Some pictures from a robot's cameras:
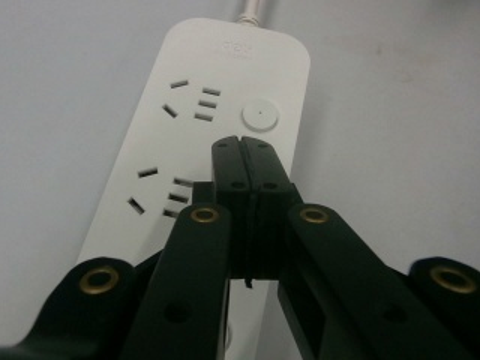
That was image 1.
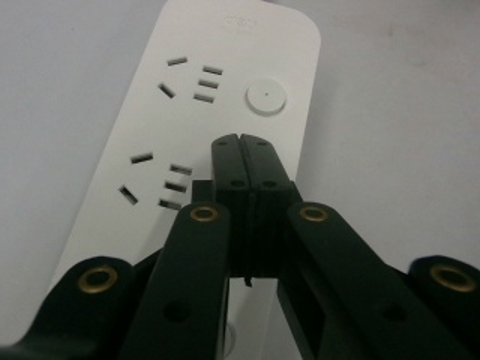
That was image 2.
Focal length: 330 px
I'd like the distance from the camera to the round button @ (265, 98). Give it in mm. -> 122
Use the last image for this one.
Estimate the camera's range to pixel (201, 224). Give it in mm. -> 72
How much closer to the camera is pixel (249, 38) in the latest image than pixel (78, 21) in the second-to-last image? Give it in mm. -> 56
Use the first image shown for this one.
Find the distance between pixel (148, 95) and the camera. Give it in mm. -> 136
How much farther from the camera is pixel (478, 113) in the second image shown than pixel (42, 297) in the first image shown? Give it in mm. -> 32
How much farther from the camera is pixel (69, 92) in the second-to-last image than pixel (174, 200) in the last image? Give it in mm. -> 62
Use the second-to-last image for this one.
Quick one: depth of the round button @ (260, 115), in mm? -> 134
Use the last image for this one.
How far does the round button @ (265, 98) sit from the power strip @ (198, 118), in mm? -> 26
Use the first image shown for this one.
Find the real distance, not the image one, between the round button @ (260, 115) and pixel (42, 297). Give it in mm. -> 121
